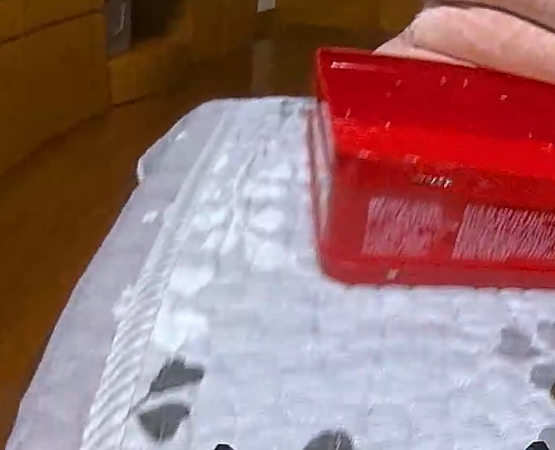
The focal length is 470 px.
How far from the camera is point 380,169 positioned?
0.612 feet

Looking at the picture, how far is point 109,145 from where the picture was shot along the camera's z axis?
5.108 feet

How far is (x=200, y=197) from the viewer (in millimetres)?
285

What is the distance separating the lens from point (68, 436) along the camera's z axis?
0.15 m

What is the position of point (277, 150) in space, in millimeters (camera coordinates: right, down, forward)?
(-1, -56, 346)

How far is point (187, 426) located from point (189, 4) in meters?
2.27

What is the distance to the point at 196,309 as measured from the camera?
20.4cm

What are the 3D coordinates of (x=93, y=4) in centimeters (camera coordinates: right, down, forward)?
(-71.6, -84.5, 150.1)

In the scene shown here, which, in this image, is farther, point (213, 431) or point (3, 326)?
point (3, 326)

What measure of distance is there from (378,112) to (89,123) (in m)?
1.62

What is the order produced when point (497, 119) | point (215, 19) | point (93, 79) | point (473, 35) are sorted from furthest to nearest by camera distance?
point (215, 19) > point (93, 79) > point (473, 35) > point (497, 119)

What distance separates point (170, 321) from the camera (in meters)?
0.20

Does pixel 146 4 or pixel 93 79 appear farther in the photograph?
pixel 146 4

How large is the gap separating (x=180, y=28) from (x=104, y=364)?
2.26 metres

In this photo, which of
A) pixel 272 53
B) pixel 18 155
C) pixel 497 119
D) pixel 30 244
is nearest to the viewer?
pixel 497 119

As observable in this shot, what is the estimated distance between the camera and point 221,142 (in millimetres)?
359

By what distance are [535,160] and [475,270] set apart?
0.746ft

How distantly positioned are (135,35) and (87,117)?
629 mm

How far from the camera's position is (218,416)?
0.16m

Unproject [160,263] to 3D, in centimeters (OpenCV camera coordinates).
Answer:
(-6.0, 1.7, 23.1)

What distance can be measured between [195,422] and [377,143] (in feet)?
0.91

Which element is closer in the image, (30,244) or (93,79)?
(30,244)

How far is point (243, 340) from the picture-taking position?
0.19 m
